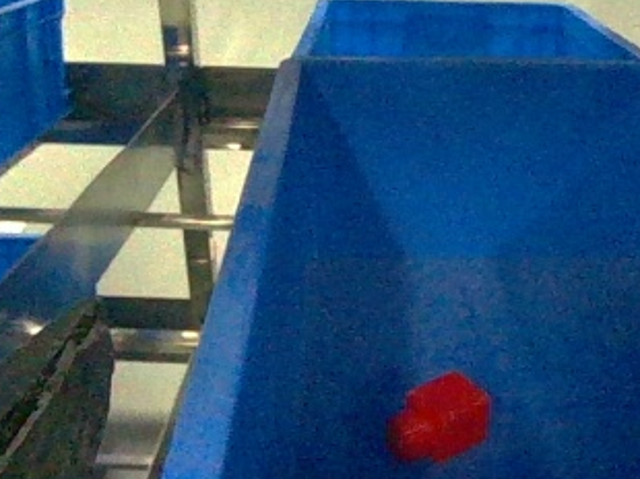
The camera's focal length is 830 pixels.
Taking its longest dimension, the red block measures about 63 mm.
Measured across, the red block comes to 43 mm.
